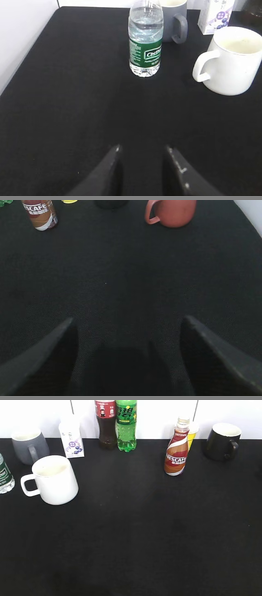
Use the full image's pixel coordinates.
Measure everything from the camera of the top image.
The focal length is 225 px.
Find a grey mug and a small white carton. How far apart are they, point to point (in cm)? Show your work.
Grey mug: at (175, 20), depth ≈ 45.9 cm
Small white carton: at (215, 16), depth ≈ 49.6 cm
Gap in the image plane ≈ 9.6 cm
Depth gap = 49.6 − 45.9 = 3.7 cm
Distance = √(gap in the image plane² + depth gap²) = √(9.6² + 3.7²) = 10.3 cm
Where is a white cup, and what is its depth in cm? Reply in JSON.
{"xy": [231, 59], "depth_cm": 35.2}
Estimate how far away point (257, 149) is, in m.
0.321
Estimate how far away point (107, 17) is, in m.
0.576
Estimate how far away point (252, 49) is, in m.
0.378
